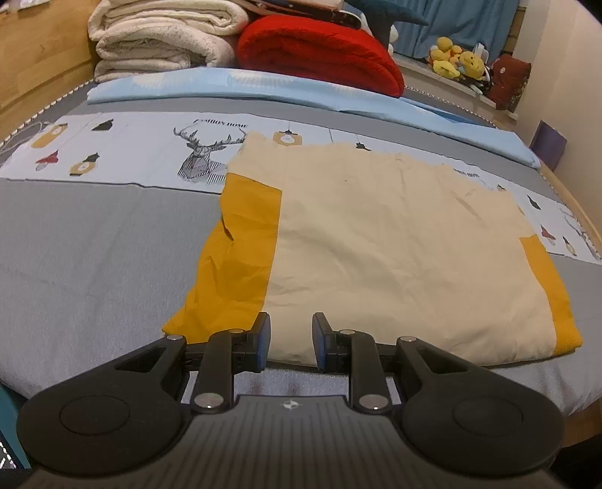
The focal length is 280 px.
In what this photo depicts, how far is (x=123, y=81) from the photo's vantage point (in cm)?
64.0

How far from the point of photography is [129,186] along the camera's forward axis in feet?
1.27

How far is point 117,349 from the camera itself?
227mm

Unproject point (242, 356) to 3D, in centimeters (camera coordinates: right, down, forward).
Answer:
(-1.8, 3.7, 9.3)

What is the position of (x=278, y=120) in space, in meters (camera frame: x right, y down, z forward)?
(-0.037, -0.312, 0.623)

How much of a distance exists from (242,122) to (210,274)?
1.461ft

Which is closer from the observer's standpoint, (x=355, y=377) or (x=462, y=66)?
(x=355, y=377)

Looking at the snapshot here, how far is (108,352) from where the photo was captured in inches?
8.75

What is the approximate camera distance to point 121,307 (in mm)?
258

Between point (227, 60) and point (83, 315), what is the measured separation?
2.751ft

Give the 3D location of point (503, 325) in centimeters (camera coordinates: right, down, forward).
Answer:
(24.5, 8.8, 25.3)

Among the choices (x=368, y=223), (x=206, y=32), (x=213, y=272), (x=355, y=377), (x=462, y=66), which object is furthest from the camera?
(x=462, y=66)

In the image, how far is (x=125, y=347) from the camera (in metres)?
0.23

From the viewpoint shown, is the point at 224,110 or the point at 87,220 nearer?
the point at 87,220

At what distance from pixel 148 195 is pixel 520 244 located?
613 mm

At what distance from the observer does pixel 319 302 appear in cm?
25.4

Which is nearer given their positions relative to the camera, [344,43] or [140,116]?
[140,116]

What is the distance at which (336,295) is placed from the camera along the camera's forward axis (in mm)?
258

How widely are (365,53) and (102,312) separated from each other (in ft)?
3.07

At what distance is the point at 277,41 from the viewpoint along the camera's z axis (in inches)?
26.98

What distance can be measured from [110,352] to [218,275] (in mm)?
141

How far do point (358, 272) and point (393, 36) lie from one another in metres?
1.47

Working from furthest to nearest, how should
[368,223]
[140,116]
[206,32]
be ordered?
[206,32] → [140,116] → [368,223]
